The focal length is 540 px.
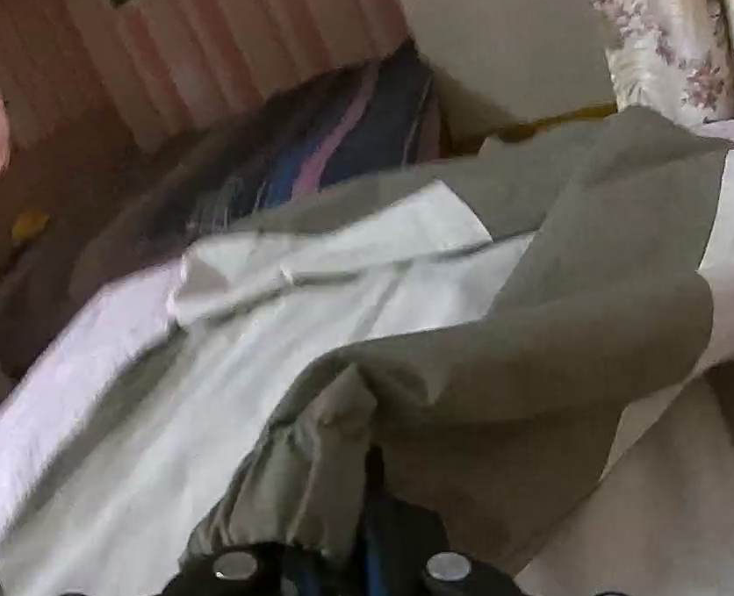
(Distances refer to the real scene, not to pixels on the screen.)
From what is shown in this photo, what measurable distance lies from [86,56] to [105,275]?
2.448m

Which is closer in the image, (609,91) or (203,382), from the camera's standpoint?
(203,382)

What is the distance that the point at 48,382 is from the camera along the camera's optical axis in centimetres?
54.3

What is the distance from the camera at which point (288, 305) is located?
419 mm

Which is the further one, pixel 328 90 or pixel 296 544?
pixel 328 90

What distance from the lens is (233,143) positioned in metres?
2.301

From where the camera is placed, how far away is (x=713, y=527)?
0.561 feet

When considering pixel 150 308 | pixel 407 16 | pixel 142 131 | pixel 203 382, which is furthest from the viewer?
pixel 142 131

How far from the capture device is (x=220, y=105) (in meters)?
3.318

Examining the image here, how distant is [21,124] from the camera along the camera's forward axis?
270.0cm

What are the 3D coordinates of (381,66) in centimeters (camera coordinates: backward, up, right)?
(-266.0, 121.5, 8.6)

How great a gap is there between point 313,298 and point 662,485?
0.283 metres

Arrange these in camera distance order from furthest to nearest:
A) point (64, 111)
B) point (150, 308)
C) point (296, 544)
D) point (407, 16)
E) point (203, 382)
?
point (64, 111) → point (407, 16) → point (150, 308) → point (203, 382) → point (296, 544)

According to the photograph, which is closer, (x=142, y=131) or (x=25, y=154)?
(x=25, y=154)

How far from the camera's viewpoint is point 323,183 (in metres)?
1.418

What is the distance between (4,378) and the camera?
2.043m

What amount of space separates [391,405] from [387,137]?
58.36 inches

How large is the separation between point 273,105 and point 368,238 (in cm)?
270.6

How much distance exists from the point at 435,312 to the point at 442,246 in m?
0.092

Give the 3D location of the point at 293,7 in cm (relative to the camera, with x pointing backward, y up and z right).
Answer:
(-288.5, 174.1, -41.6)

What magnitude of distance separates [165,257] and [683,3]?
1529 millimetres

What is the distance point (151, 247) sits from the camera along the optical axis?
1.599 metres

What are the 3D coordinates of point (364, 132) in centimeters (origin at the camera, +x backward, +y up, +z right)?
(-163.9, 51.5, -0.4)
